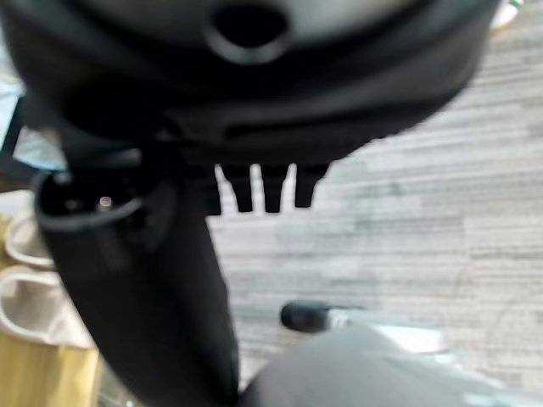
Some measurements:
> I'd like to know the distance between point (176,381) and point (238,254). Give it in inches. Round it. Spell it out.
Twenty-two inches
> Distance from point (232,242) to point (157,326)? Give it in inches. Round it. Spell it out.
Twenty-three inches
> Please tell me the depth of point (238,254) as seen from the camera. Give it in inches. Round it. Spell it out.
Twenty-five inches
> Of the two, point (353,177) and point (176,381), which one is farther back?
Point (353,177)
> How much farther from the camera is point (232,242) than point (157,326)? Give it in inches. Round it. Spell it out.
Twenty-three inches
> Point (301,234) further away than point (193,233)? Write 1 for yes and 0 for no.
1
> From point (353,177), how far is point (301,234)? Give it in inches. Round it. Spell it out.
Seven inches
